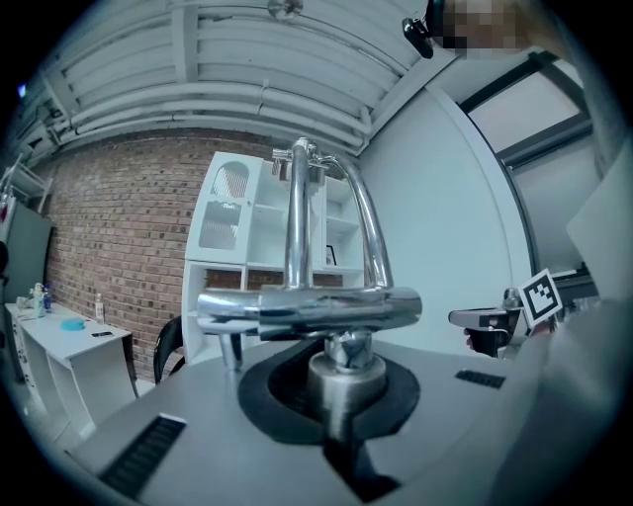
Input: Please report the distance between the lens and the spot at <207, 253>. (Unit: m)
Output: 0.601 m.
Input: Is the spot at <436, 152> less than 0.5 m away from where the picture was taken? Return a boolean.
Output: False
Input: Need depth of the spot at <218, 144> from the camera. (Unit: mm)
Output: 986 mm.
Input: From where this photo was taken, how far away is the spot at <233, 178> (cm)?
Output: 71.0 cm.
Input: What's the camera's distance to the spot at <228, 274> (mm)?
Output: 896 mm.
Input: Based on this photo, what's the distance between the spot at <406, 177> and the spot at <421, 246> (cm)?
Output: 56.0 cm.
